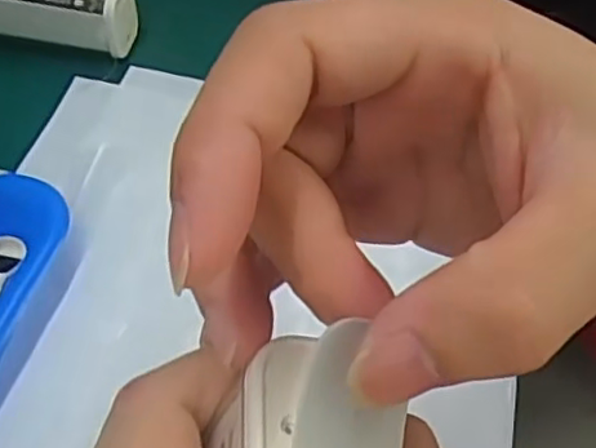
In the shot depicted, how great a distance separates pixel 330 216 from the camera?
15.1 cm

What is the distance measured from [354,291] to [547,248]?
0.120 feet

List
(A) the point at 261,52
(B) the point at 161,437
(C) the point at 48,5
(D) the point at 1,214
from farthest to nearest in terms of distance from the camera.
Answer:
(C) the point at 48,5
(D) the point at 1,214
(B) the point at 161,437
(A) the point at 261,52

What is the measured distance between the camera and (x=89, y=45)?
41.4cm

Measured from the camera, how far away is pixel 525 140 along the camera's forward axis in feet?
0.472

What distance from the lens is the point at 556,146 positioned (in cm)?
14.3

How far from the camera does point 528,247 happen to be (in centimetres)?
13.2

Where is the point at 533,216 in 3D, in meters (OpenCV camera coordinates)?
(0.042, -0.001, 0.136)

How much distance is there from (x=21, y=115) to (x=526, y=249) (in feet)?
1.294

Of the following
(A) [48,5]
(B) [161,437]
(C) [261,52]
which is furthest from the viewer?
(A) [48,5]

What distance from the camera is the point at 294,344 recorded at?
6.28 inches

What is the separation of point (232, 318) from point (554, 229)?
64mm

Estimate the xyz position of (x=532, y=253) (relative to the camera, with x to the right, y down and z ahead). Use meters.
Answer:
(0.040, 0.005, 0.131)

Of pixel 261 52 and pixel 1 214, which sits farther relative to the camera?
pixel 1 214

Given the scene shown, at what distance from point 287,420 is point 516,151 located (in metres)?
0.066

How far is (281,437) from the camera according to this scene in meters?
0.148

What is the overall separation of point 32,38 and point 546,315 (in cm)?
35.6

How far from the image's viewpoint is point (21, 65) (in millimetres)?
450

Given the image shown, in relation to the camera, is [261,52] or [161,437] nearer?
[261,52]

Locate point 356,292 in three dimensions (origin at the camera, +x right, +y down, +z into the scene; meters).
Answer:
(0.011, 0.013, 0.147)

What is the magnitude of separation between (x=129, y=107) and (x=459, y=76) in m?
0.279

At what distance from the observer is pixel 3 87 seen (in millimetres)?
457
